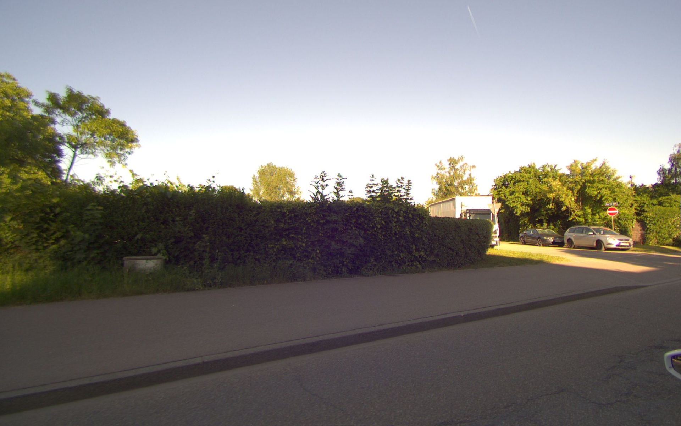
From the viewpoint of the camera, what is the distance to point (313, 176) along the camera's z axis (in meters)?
9.45

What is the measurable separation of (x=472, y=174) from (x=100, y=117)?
53161 mm

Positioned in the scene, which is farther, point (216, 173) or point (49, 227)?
point (216, 173)

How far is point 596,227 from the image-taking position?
966 inches

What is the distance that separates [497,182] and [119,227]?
1338 inches

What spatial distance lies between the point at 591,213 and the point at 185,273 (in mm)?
29056

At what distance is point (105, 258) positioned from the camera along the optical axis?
7.71 metres

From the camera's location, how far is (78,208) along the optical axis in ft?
25.5

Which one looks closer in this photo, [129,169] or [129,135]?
[129,169]

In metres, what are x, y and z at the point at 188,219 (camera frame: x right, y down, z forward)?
(-3.60, 0.08, 8.11)

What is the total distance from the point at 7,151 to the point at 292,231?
23.5 feet

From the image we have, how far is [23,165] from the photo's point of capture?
7.36 metres

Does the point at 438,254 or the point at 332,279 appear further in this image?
the point at 438,254

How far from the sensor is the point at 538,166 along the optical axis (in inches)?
1294

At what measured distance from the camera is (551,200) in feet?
98.2

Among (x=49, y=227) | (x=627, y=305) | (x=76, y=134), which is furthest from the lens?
(x=76, y=134)

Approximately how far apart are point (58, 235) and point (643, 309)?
12.2 metres

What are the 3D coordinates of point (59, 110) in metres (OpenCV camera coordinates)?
(-7.38, -2.63, 9.10)

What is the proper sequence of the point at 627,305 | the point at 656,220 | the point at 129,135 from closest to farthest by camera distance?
the point at 627,305 < the point at 129,135 < the point at 656,220

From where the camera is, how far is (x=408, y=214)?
10.6 meters

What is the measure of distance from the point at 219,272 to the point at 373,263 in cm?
427

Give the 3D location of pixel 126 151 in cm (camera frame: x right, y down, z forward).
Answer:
(-640, -183, 1034)

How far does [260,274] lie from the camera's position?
8455 mm
